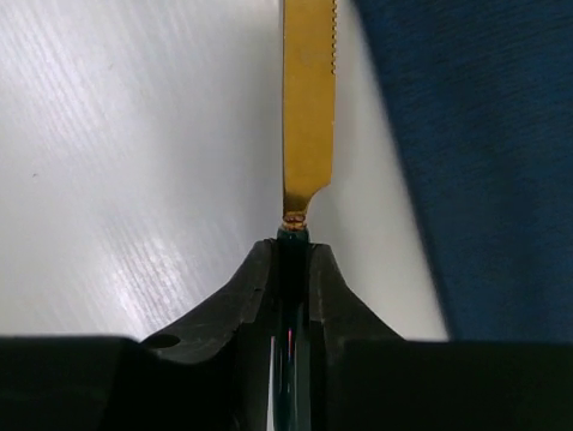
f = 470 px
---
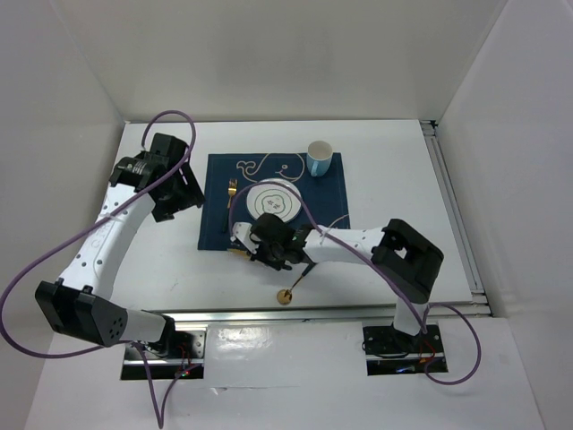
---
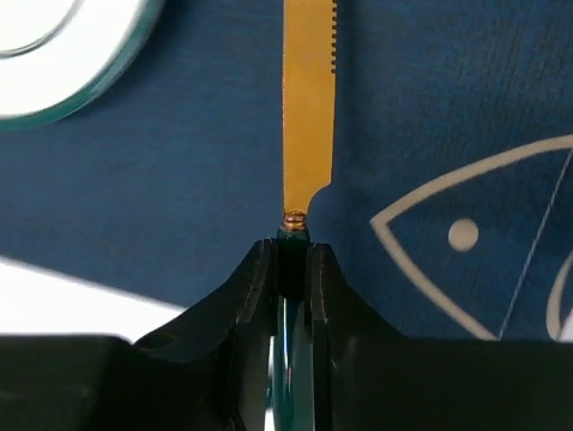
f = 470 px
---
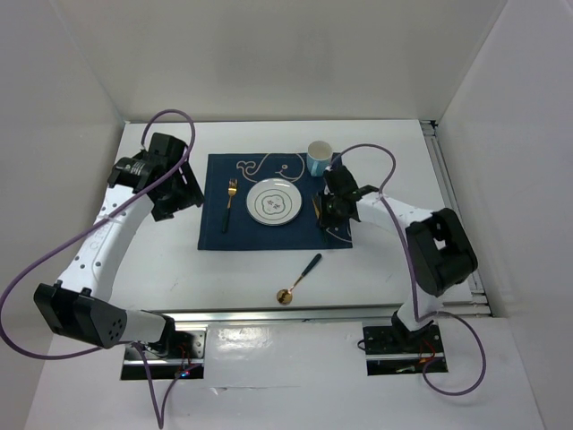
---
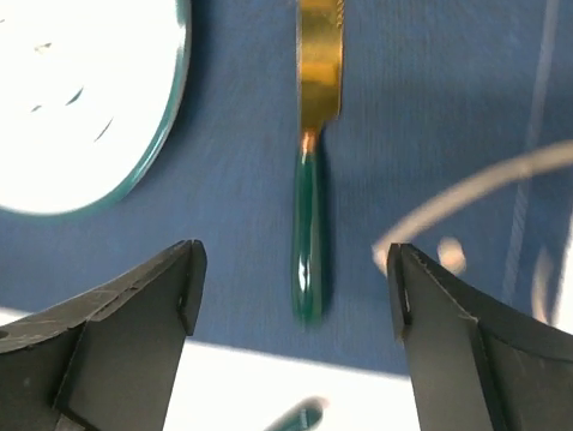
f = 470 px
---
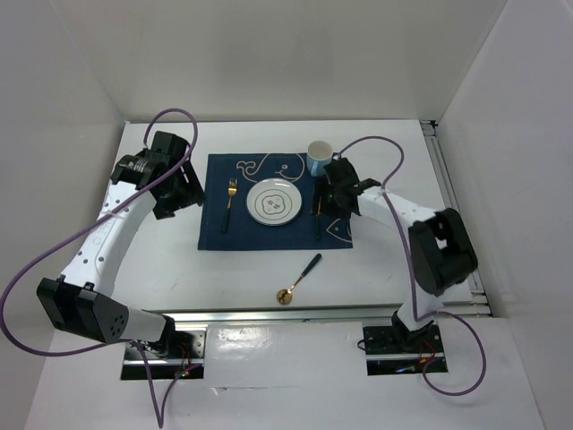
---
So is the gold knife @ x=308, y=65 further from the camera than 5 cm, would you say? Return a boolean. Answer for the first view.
True

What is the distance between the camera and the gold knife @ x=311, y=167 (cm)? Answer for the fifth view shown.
18.8 cm

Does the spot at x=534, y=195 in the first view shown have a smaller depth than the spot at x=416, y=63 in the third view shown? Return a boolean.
False

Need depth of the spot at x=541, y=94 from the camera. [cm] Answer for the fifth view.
15.4 cm

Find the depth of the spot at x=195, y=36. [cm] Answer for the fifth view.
18.6 cm

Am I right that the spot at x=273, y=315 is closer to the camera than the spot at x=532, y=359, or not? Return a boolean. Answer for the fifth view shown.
False

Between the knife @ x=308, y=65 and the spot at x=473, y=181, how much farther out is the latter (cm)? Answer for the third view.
2.5 cm

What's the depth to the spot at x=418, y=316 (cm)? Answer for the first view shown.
18.0 cm

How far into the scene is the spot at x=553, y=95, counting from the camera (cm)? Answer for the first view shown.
15.0 cm

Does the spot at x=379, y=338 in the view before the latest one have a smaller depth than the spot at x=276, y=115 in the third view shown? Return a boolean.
False

